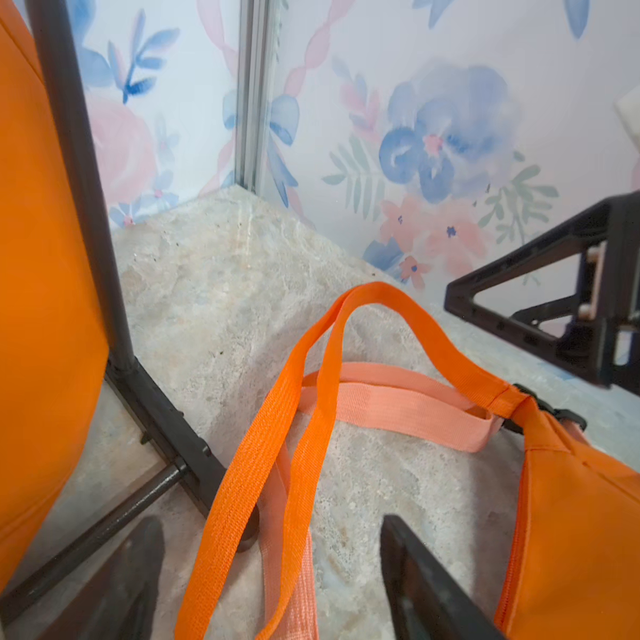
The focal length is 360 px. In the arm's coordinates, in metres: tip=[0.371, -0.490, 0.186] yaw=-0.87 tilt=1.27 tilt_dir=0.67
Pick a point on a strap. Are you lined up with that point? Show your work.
Strap: pixel (255, 471)
Going straight down, the gripper lands at: (243, 635)
Gap right in the picture ≈ 0.002 m
Gap up in the picture ≈ 0.073 m
Picture right, in the arm's axes = (cos(yaw), sin(yaw)) = (cos(-0.87), sin(-0.87)) = (0.645, -0.764)
Picture up, in the arm's axes = (-sin(yaw), cos(yaw)) = (0.764, 0.645)
Move = gap right × picture right + gap up × picture up = 0.002 × (0.645, -0.764) + 0.073 × (0.764, 0.645) = (0.057, 0.046) m
New position = tip + move = (0.371, -0.490) + (0.057, 0.046) = (0.428, -0.444) m
Length of the move = √(0.057² + 0.046²) = 0.073 m
Lined up (within 0.02 m)? 0.073 ≥ 0.02, so no
